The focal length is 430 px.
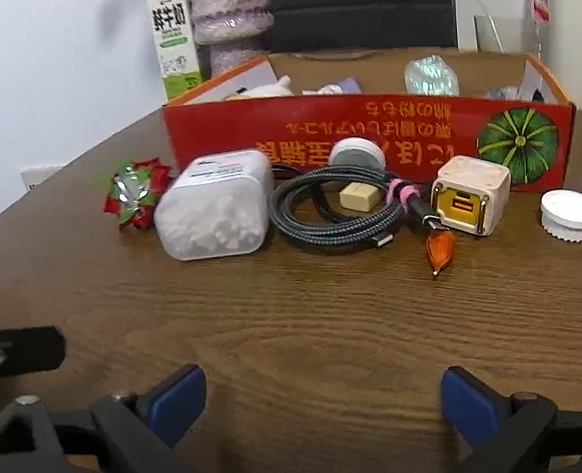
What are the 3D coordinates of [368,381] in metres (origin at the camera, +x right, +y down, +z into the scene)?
(0.031, 0.060, 0.169)

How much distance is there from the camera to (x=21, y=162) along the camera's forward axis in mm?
1142

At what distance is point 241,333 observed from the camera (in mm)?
206

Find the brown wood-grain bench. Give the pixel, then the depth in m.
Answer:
(324, 315), 0.208 m

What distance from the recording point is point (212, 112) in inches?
13.18

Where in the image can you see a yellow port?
(467,200)

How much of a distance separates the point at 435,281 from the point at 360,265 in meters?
0.043

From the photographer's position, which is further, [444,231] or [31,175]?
[31,175]

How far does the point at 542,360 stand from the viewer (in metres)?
0.159

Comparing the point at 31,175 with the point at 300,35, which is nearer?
the point at 300,35

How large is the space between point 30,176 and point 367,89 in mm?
1113

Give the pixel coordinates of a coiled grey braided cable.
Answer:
[335,210]

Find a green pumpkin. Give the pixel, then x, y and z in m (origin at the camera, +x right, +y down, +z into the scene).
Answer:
[520, 146], at (0.154, -0.064, 0.261)

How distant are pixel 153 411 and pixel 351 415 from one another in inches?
3.58

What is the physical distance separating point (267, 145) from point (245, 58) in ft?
1.166

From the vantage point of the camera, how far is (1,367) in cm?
13.6

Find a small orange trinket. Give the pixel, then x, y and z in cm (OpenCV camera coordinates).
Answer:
(440, 251), at (7.9, 0.8, 21.9)

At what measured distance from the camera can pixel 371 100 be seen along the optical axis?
0.929 ft

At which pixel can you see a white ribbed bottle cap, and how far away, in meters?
[571,210], 0.223 meters

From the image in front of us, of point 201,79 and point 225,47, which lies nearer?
point 225,47

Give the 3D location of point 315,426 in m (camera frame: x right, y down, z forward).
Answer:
(0.009, 0.073, 0.155)

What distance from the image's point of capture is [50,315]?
0.245 metres

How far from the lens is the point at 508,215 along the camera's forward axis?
257mm
